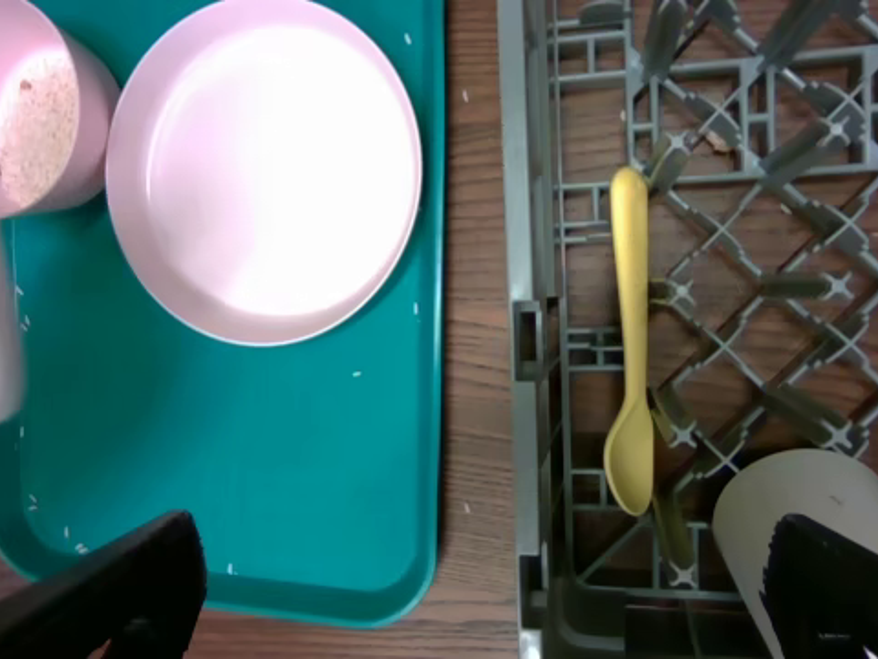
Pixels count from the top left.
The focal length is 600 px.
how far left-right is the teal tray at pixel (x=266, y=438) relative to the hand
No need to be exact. 13 centimeters left
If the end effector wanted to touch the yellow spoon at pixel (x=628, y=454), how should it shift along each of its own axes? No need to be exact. 6 centimeters right / 9 centimeters down / 14 centimeters forward
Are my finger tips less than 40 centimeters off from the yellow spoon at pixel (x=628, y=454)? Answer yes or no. yes
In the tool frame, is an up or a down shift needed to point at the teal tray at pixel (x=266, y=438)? down
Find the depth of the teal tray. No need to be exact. 35 centimeters
